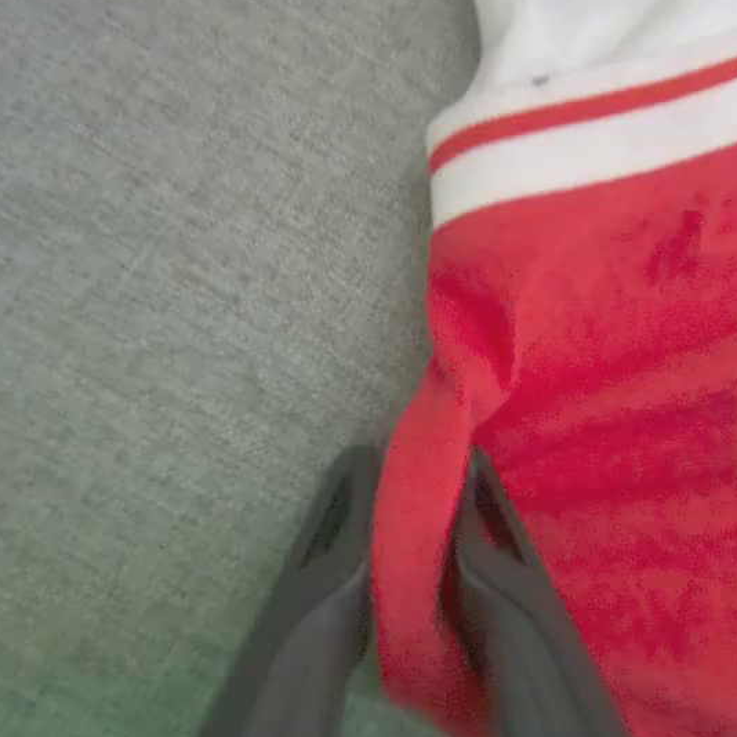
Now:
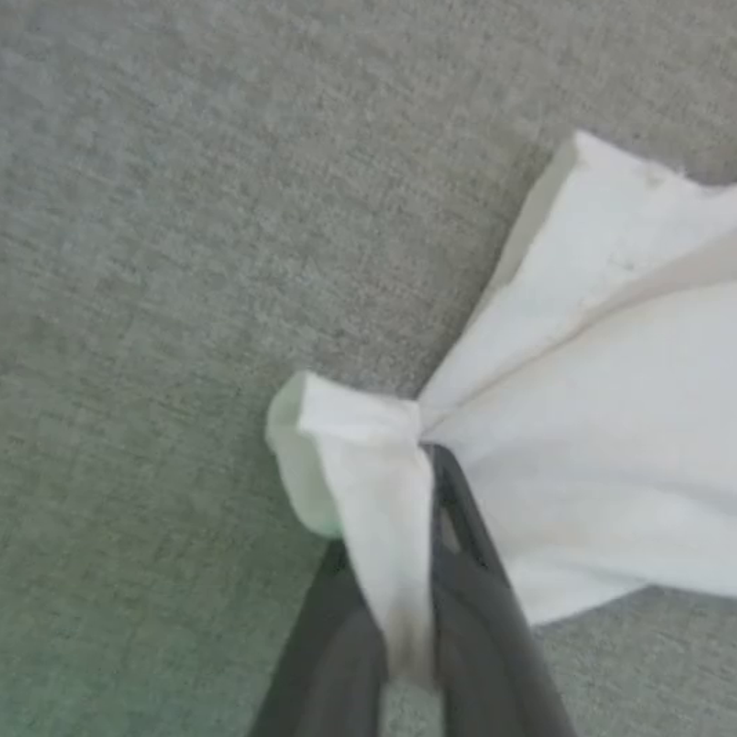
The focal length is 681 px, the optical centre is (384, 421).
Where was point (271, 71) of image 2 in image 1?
[336, 411]
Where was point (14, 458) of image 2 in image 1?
out of view
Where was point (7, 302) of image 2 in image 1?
[60, 621]
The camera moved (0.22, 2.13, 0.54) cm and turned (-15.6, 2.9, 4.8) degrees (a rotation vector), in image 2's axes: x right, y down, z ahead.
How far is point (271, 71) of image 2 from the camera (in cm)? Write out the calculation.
In image 1: (336, 411)
Lens distortion: small
With the camera's turn undone = (336, 411) rotated by (15.6, -2.9, -4.8) degrees = (290, 226)
Parallax in y = 226 − 71 = 155 px
Pixels from centre = 226 − 421 = -195 px
Depth = (focal length × move down − pixels from centre × move ahead) ÷ parallax = (681 × 2.13 − (-195) × 0.54) ÷ 155 = (1450.53 − (-105.3)) ÷ 155 = 1555.83 ÷ 155 = 10.0 cm
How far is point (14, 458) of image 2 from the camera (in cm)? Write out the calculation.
In image 1: out of view, so can't triangulate
Depth ≈ 9.0 cm
